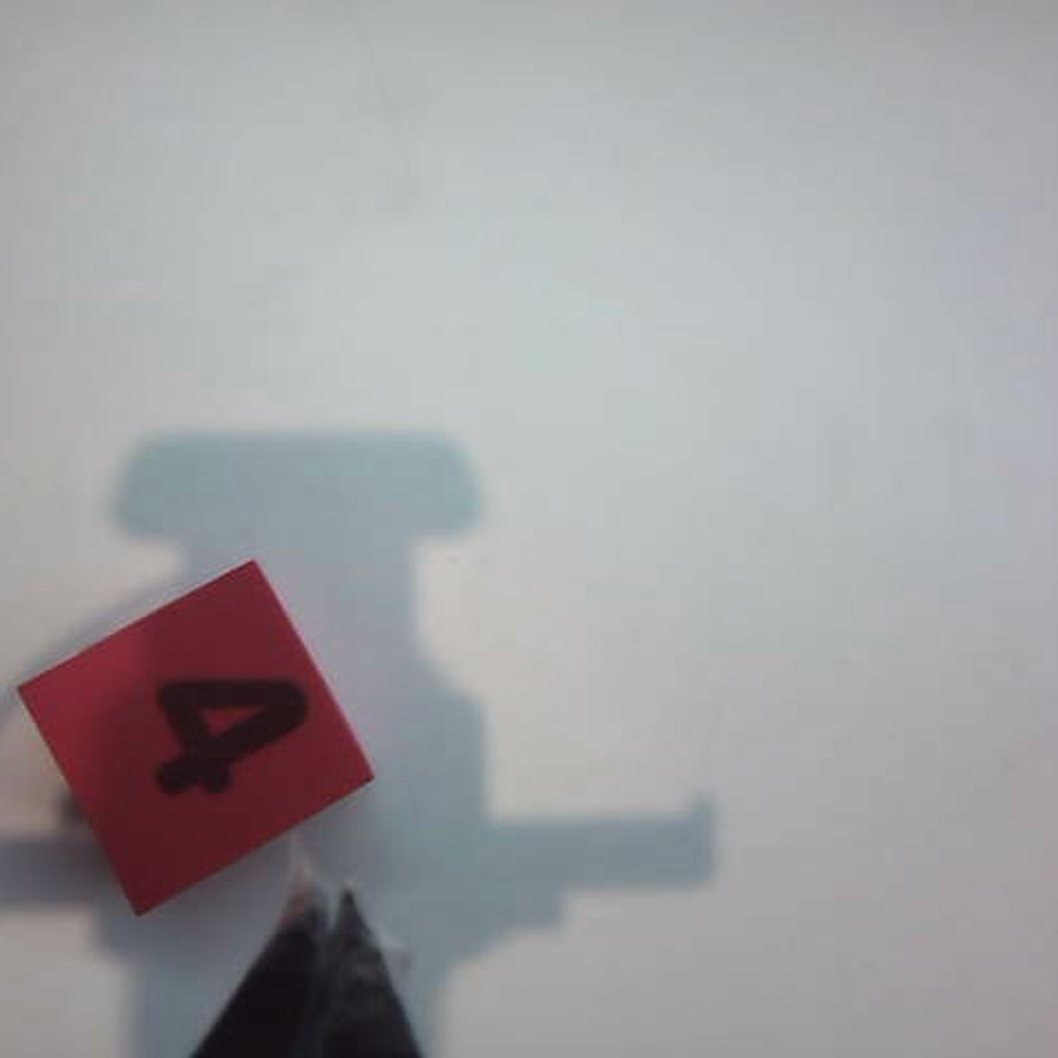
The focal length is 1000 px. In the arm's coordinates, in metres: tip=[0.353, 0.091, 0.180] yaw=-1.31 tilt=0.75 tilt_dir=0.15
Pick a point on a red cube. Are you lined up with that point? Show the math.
Red cube: at (197, 732)
Going straight down, the gripper lands at: (329, 814)
Gap right in the picture: about -0.026 m
Gap up in the picture: about 0.014 m
Picture right, in the arm's axes = (cos(yaw), sin(yaw)) = (cos(-1.31), sin(-1.31)) = (0.258, -0.966)
Picture up, in the arm's axes = (-sin(yaw), cos(yaw)) = (0.966, 0.258)
Move = gap right * picture right + gap up * picture up = -0.026 * (0.258, -0.966) + 0.014 * (0.966, 0.258) = (0.007, 0.029) m
New position = tip + move = (0.353, 0.091) + (0.007, 0.029) = (0.360, 0.120) m
Distance to move = sqrt(0.007^2 + 0.029^2) = 0.030 m
Lined up (within 0.02 m)? 0.030 >= 0.02, so no
